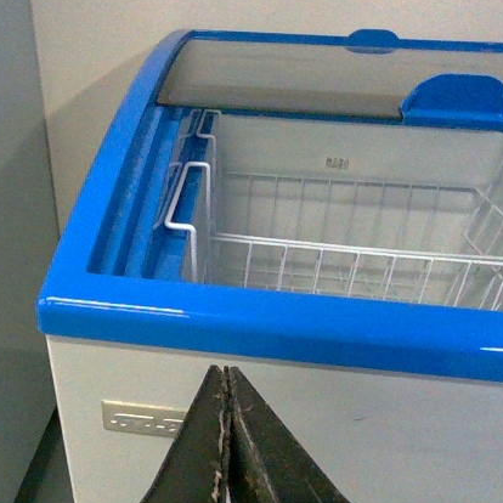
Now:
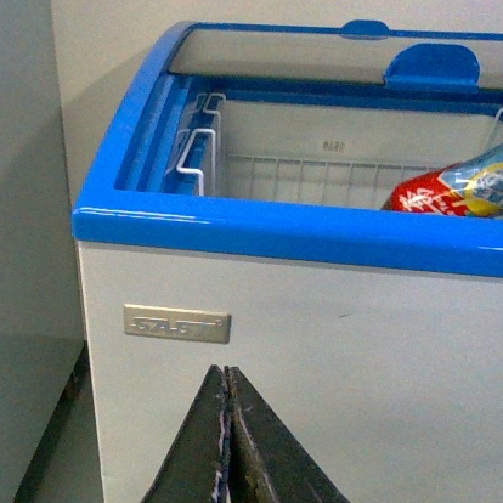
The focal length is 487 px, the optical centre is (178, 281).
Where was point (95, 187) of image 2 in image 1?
[66, 269]
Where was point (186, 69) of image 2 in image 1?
[176, 100]
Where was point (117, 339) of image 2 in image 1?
[96, 434]
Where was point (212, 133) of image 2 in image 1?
[206, 166]
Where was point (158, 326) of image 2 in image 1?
[143, 423]
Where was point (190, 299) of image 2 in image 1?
[178, 398]
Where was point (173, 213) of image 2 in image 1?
[152, 305]
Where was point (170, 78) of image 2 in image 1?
[158, 109]
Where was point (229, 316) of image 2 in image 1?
hidden
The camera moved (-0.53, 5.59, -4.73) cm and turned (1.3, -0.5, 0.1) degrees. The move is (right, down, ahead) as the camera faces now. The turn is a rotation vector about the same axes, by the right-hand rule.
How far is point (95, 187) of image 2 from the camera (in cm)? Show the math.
Match in image 1: (66, 269)
Lens distortion: small
Corrected for the turn = (66, 269) rotated by (-1.3, 0.5, -0.1) degrees = (70, 280)
Parallax in y = 280 - 187 = 93 px
Pixels from centre = 280 - 281 = -1 px
Depth = (focal length * move down - pixels from centre * move ahead) / parallax = (487 * 5.59 - (-1) * (-4.73)) / 93 = (2722.33 - 4.73) / 93 = 2717.6 / 93 = 29.2 cm
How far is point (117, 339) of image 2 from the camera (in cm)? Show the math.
Match in image 1: (96, 434)
Lens distortion: small
Corrected for the turn = (96, 434) rotated by (-1.3, 0.5, -0.1) degrees = (100, 446)
Parallax in y = 446 - 339 = 107 px
Pixels from centre = 446 - 281 = 165 px
Depth = (focal length * move down - pixels from centre * move ahead) / parallax = (487 * 5.59 - 165 * (-4.73)) / 107 = (2722.33 - (-780.45)) / 107 = 3502.78 / 107 = 32.7 cm
